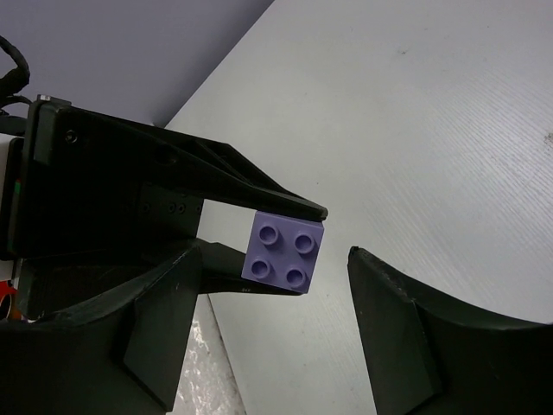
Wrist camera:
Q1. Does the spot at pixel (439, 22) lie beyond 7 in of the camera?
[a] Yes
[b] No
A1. a

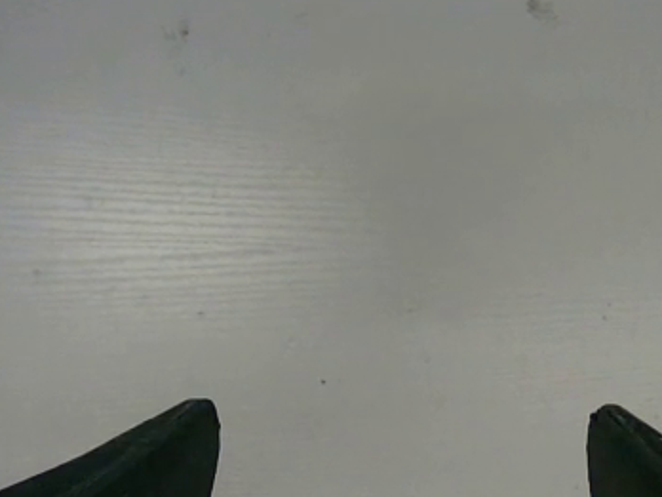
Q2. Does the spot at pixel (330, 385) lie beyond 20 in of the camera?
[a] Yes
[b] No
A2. b

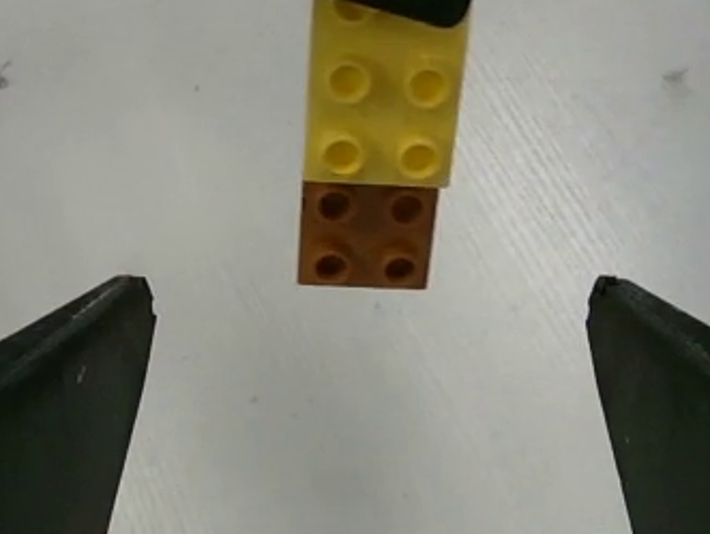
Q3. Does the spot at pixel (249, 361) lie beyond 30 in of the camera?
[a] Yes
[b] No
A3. b

